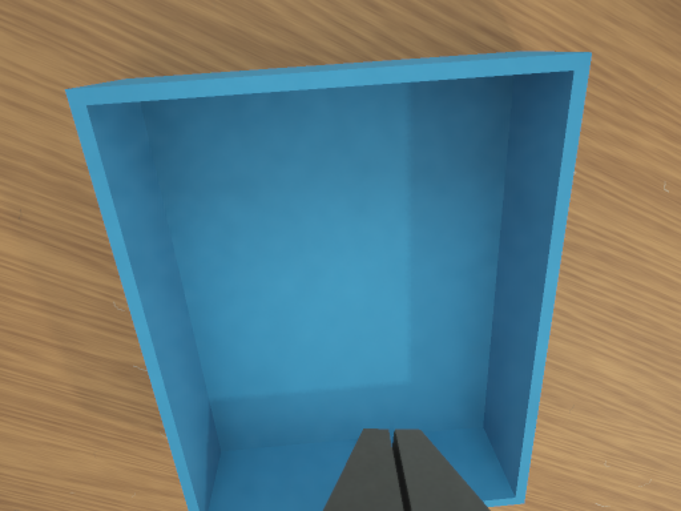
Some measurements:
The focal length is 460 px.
Give me the in-plane correction for aiming the gripper at the surface at (217, 19).
(1) left by 4.4 centimeters, then down by 7.3 centimeters (2) right by 4.4 centimeters, then up by 7.3 centimeters (3) right by 4.4 centimeters, then down by 7.3 centimeters (4) left by 4.4 centimeters, then up by 7.3 centimeters
Answer: (4) left by 4.4 centimeters, then up by 7.3 centimeters
Estimate the left/right move needed to align the gripper with the tray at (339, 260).
Answer: left by 0.9 centimeters
sideways offset the surface at (591, 273) vs gripper
(1) right by 8.7 centimeters (2) left by 8.7 centimeters
Answer: (1) right by 8.7 centimeters
What's the vertical misalignment between the gripper heading and the surface at (532, 89), seen in the wrist cam?
(1) down by 5.5 centimeters (2) up by 5.5 centimeters
Answer: (2) up by 5.5 centimeters
Determine whether the surface at (532, 89) is positioned to the right of the gripper in the frame.
(1) No (2) Yes
Answer: (2) Yes
What's the forward offset of the tray from the fingertips along the tool axis?
(1) 4.2 centimeters (2) 8.9 centimeters (3) 2.0 centimeters
Answer: (2) 8.9 centimeters
